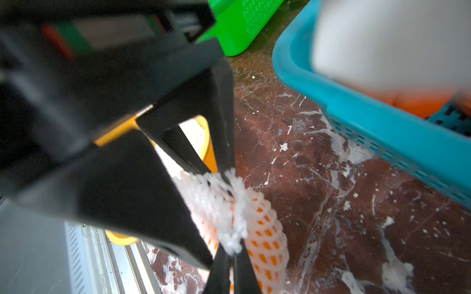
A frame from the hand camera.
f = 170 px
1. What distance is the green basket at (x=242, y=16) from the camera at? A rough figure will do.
0.25 metres
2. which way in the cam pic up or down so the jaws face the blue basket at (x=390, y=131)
Up
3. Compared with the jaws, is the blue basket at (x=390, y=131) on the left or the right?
Right
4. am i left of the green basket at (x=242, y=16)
Yes
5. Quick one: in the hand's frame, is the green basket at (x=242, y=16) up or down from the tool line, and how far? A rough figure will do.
0.14 metres up
